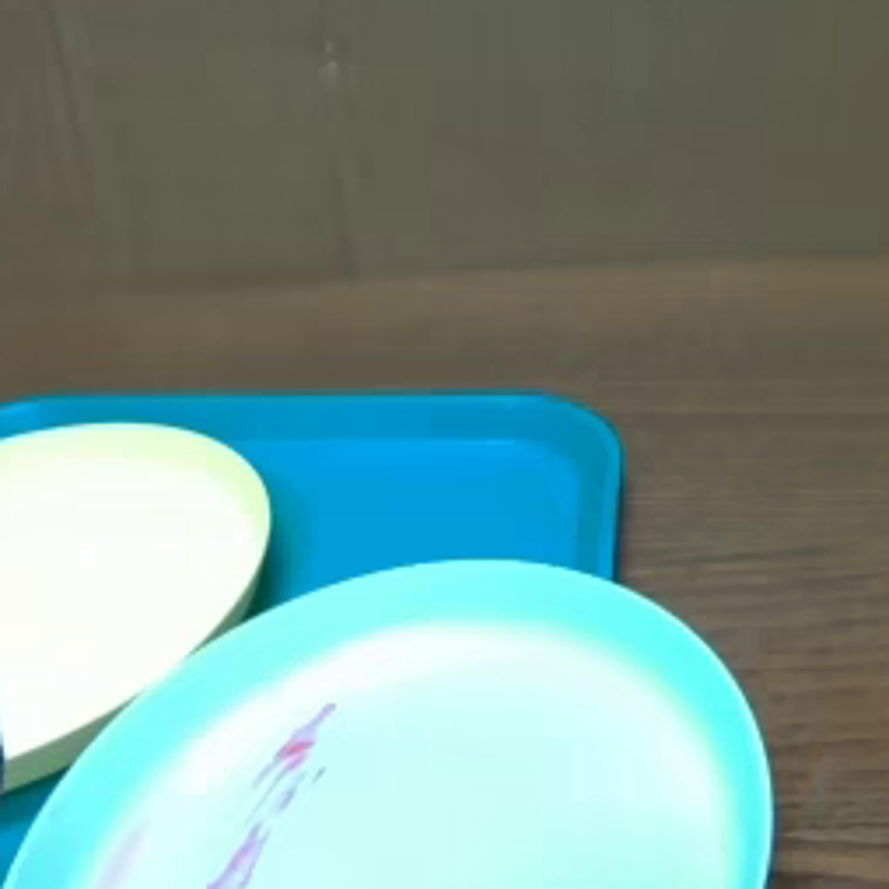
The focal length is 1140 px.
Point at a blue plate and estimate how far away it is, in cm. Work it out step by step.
Pixel: (453, 757)
Endpoints: (92, 749), (761, 749)
Apparent span = 761 - 92 = 669 px
Actual span: about 17.6 cm
Distance from the camera = focal length * actual span / apparent span = 1140 * 17.6 / 669 = 30.0 cm
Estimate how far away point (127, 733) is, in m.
0.308
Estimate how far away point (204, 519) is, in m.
0.425
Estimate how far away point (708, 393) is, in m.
0.492
